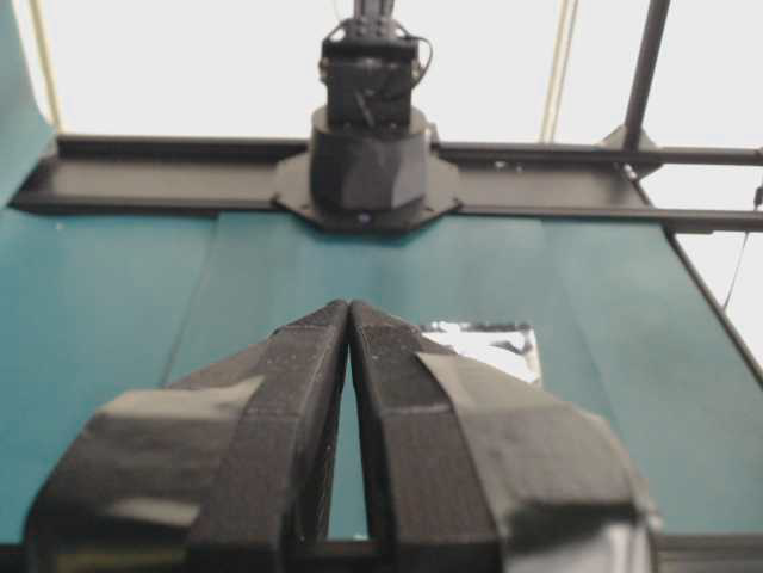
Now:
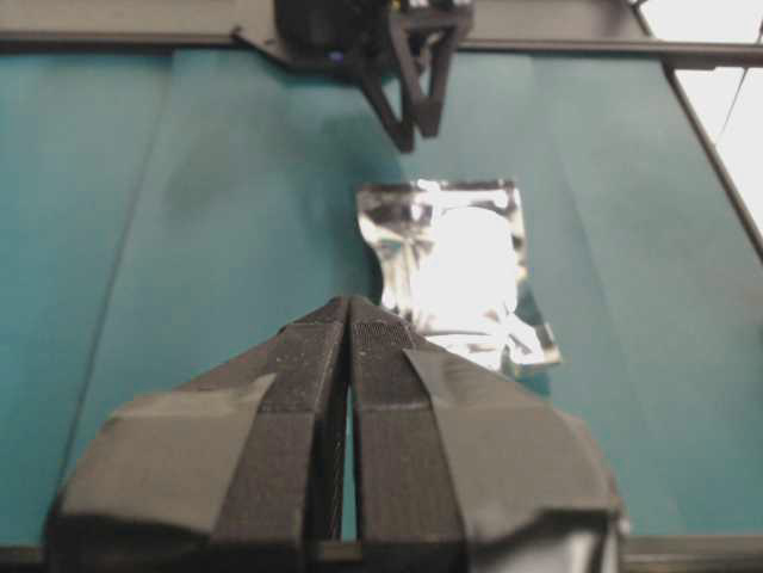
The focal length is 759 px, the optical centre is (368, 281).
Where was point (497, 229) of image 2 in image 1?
[515, 367]
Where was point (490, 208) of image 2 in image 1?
[508, 348]
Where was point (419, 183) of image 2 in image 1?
[440, 324]
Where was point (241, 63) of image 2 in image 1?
[279, 224]
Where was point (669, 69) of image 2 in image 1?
[669, 233]
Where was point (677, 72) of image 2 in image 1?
[677, 235]
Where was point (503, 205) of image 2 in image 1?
[520, 346]
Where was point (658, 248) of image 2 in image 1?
[667, 385]
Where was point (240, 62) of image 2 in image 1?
[278, 223]
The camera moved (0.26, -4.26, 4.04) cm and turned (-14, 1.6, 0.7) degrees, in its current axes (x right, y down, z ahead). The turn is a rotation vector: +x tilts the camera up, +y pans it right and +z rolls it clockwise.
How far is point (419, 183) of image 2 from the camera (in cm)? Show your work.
Match in image 1: (440, 324)
Lens distortion: small
Without the rotation = (440, 324) rotated by (14, -1.6, -0.7) degrees = (419, 136)
Disparity in y = 136 − 183 = -47 px
Pixels from centre = 136 − 281 = -145 px
Depth = (focal length × move down − pixels from centre × move ahead) ÷ disparity = (759 × (-4.26) − (-145) × 4.04) ÷ (-47) = (-3233.34 − (-585.8)) ÷ (-47) = -2647.54 ÷ (-47) = 56.3 cm
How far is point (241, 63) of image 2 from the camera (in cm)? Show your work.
Match in image 1: (279, 224)
Lens distortion: small
Without the rotation = (279, 224) rotated by (14, -1.6, -0.7) degrees = (250, 31)
Disparity in y = 31 − 63 = -32 px
Pixels from centre = 31 − 281 = -250 px
Depth = (focal length × move down − pixels from centre × move ahead) ÷ disparity = (759 × (-4.26) − (-250) × 4.04) ÷ (-32) = (-3233.34 − (-1010)) ÷ (-32) = -2223.34 ÷ (-32) = 69.5 cm
